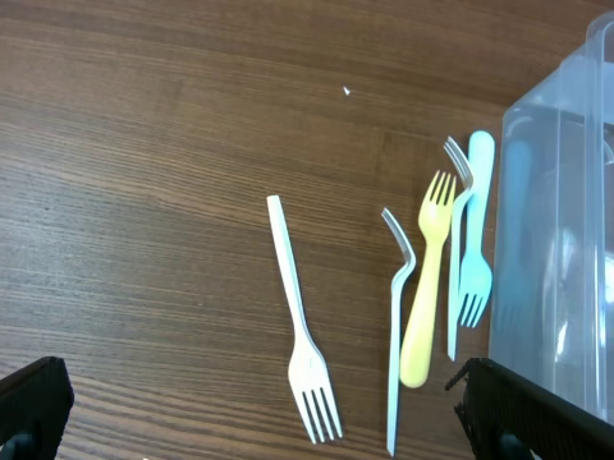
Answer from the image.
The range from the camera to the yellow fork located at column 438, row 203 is 12.6 inches.
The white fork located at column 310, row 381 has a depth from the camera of 10.9 inches.
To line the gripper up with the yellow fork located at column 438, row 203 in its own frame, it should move 5.1 inches to the right and 2.0 inches down.
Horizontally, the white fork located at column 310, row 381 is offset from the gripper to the right.
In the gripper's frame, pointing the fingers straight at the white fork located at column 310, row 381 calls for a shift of 1.1 inches to the right and 5.5 inches down.
